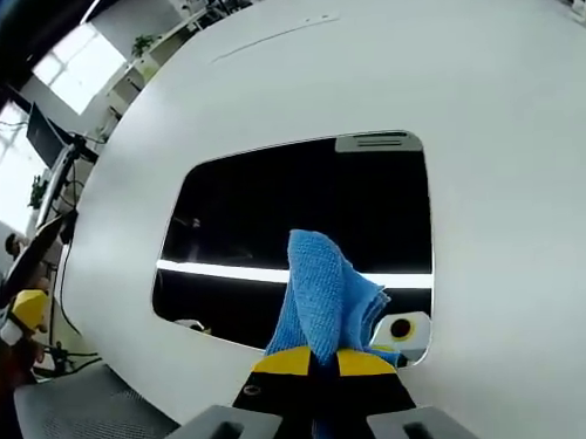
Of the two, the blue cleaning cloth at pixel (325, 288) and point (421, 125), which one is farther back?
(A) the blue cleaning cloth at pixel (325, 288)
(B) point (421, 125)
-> B
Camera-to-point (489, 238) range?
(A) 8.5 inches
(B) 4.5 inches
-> B
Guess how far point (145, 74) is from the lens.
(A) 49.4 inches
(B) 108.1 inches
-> B
